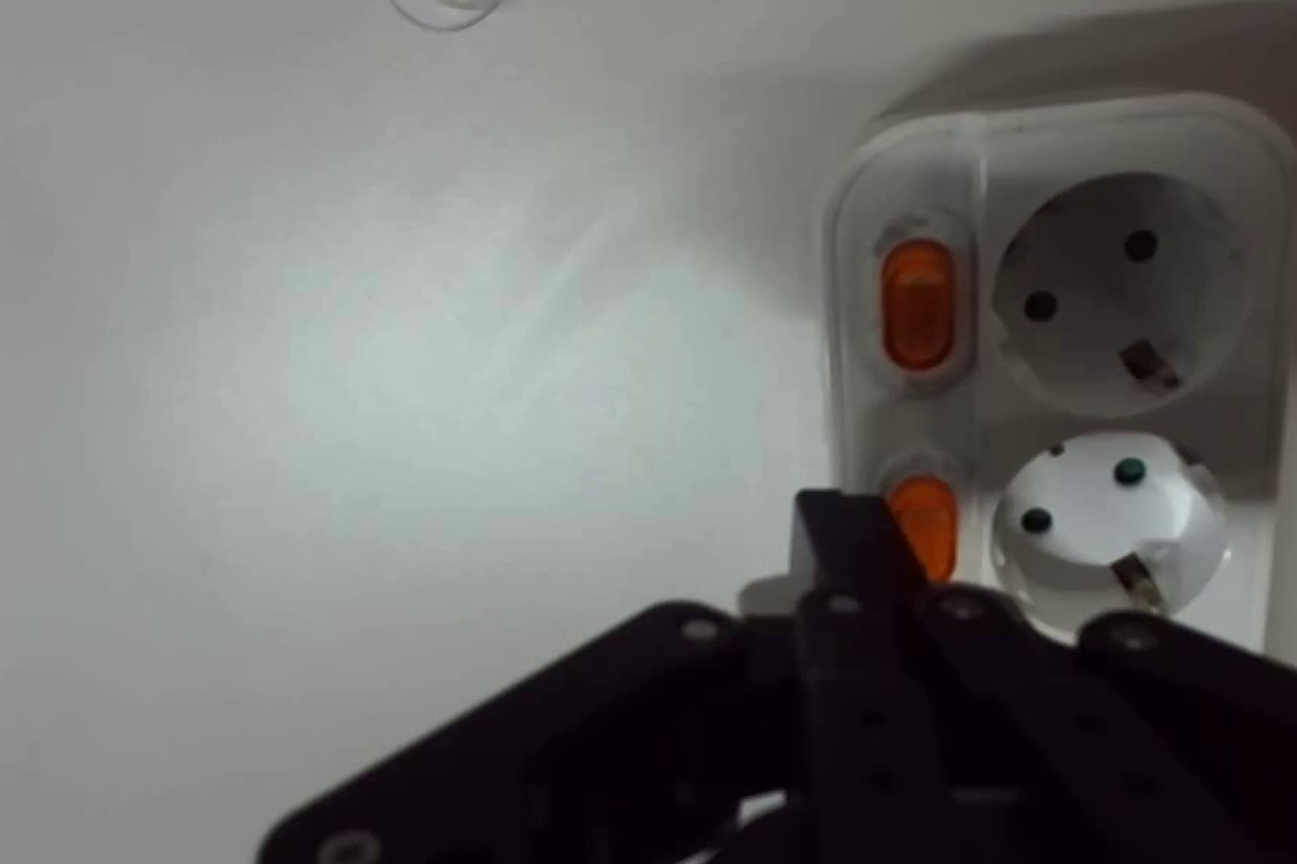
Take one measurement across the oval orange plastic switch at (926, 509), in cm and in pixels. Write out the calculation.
Real size ~ 1.8 cm
Edge pixels: (910, 477), (954, 564)
Size in the image = sqrt((954 - 910)**2 + (564 - 477)**2) = 97 px
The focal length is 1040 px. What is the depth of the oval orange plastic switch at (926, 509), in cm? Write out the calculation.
Depth = focal length * real size / size in the image = 1040 * 1.8 / 97 = 19.3 cm
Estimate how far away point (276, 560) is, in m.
0.261
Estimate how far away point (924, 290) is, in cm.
17.2
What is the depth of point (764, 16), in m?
0.196
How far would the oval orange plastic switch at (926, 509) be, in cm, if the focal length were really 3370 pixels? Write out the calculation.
Depth = focal length * real size / size in the image = 3370 * 1.8 / 97 = 62.5 cm
